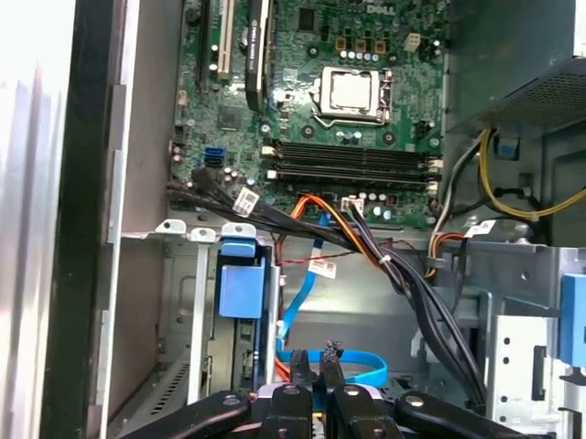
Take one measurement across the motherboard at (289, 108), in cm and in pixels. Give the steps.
True size ≈ 24.2 cm
Endpoints: (176, 104), (442, 114)
Size in the image = √((442 − 176)² + (114 − 104)²) = 266 px
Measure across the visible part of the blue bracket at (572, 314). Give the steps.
True size ≈ 4.5 cm
Endpoints: (572, 274), (572, 366)
Size in the image = 366 − 274 = 92 px
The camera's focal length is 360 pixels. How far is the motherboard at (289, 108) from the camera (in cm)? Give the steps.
Distance = focal length × true size ÷ size in the image = 360 × 24.2 ÷ 266 = 32.8 cm
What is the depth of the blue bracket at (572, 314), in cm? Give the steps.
Distance = focal length × true size ÷ size in the image = 360 × 4.5 ÷ 92 = 17.6 cm
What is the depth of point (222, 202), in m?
0.267
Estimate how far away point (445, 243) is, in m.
0.304
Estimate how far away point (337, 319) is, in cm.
34.5
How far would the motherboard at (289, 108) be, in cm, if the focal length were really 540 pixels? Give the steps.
Distance = focal length × true size ÷ size in the image = 540 × 24.2 ÷ 266 = 49.1 cm
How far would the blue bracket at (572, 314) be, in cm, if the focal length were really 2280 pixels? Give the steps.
Distance = focal length × true size ÷ size in the image = 2280 × 4.5 ÷ 92 = 111.5 cm
